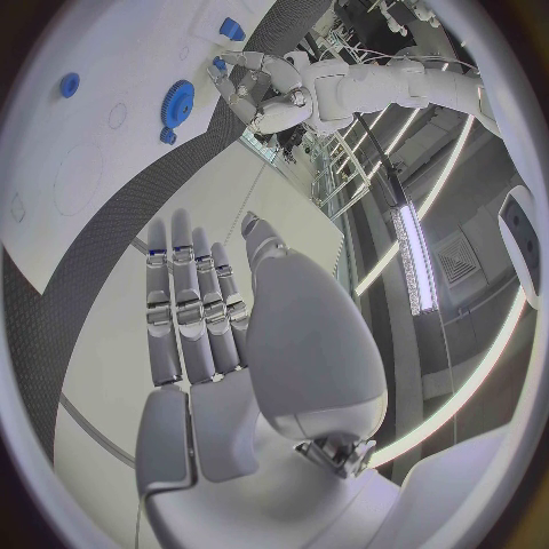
Depth estimate for the point at (388, 325), please. (Unit: metres) Roughly is fine. Answer in a sentence.
From the viewpoint of this photo, the point at (388, 325) is 1.6 meters away.
Depth estimate for the point at (348, 247), please. (Unit: metres) Roughly is fine. Answer in a sentence.
From the viewpoint of this photo, the point at (348, 247) is 2.3 meters away.
Depth estimate for the point at (364, 229), please. (Unit: metres) Roughly is fine. Answer in a sentence.
From the viewpoint of this photo, the point at (364, 229) is 2.4 meters away.
Depth estimate for the point at (349, 287), please. (Unit: metres) Roughly is fine. Answer in a sentence.
From the viewpoint of this photo, the point at (349, 287) is 2.2 meters away.
Depth estimate for the point at (209, 125), please. (Unit: metres) Roughly is fine. Answer in a sentence.
From the viewpoint of this photo, the point at (209, 125) is 0.3 meters away.
Depth estimate for the point at (391, 327), please. (Unit: metres) Roughly is fine. Answer in a sentence.
From the viewpoint of this photo, the point at (391, 327) is 1.6 meters away.
How far apart, point to point, are the point at (391, 327) and the point at (160, 135)? (Unit: metres) Roughly is fine. Answer in a sentence.
The distance separating the point at (391, 327) and the point at (160, 135) is roughly 2.4 meters.
